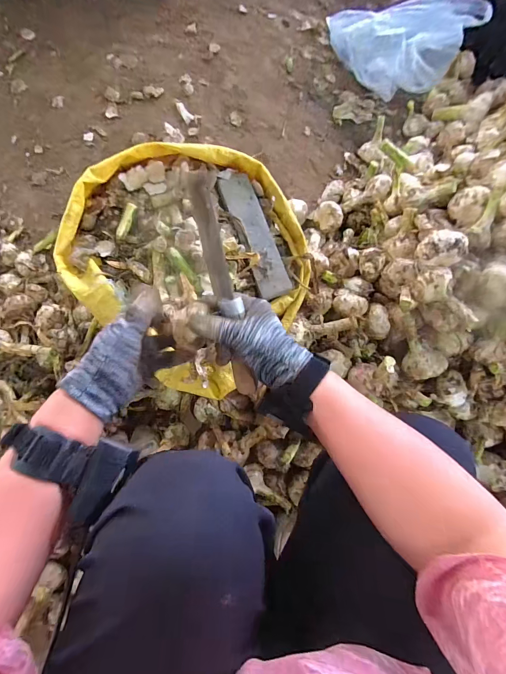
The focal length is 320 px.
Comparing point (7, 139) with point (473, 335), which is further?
point (7, 139)

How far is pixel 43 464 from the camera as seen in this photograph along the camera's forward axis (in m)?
0.248

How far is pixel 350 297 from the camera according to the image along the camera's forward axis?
20.97 inches

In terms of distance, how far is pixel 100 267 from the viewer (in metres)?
0.458

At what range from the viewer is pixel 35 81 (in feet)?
2.381

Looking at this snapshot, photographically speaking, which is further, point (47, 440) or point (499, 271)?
point (499, 271)

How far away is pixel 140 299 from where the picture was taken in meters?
0.301

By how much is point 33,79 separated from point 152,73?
0.898ft

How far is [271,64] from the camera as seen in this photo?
77.2cm

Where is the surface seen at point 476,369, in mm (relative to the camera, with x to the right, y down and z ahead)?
(357, 54, 536)

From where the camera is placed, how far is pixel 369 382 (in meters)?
0.519

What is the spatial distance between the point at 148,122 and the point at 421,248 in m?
0.636

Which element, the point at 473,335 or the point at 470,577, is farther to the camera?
the point at 473,335

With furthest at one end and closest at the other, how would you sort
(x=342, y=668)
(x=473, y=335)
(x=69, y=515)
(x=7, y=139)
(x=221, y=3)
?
(x=221, y=3) > (x=7, y=139) > (x=473, y=335) > (x=69, y=515) > (x=342, y=668)

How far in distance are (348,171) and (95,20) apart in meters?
0.780

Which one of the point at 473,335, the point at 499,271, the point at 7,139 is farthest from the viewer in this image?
the point at 7,139

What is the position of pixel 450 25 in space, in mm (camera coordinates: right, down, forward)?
(405, -643, 701)

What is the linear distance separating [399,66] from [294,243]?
0.563 m

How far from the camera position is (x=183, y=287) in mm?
452

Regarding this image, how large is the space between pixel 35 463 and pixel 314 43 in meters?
1.035

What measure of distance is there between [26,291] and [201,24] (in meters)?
0.754

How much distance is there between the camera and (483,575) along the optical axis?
22.6 cm

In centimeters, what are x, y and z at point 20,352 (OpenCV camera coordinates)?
(-40.3, 2.7, 53.8)
